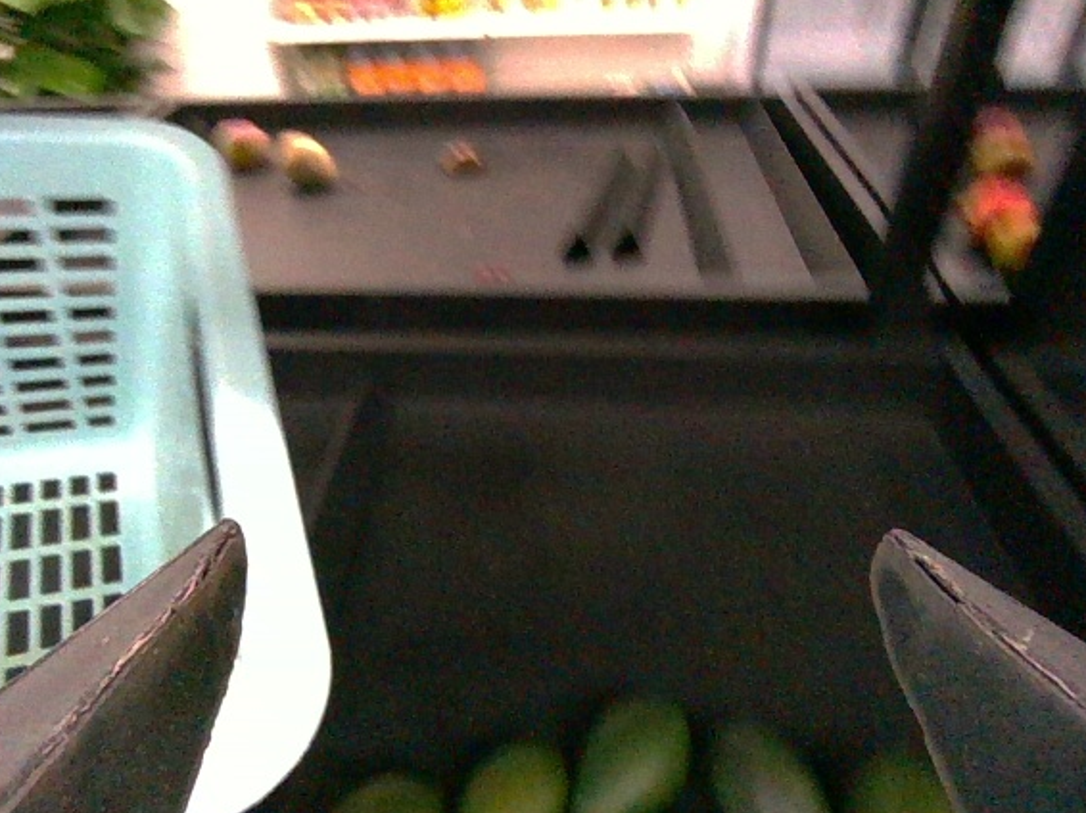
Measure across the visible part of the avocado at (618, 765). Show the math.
True size ≈ 6.3 cm
Edges: (579, 759), (685, 776)
Size in the image = √((685 − 579)² + (776 − 759)²) = 107 px
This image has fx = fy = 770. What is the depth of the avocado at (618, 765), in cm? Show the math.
Distance from the camera = focal length × true size / size in the image = 770 × 6.3 / 107 = 45.3 cm
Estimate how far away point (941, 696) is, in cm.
8.6
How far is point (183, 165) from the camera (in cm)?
31.8
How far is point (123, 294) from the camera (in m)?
0.350
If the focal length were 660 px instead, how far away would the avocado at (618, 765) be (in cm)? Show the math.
Distance from the camera = focal length × true size / size in the image = 660 × 6.3 / 107 = 38.9 cm
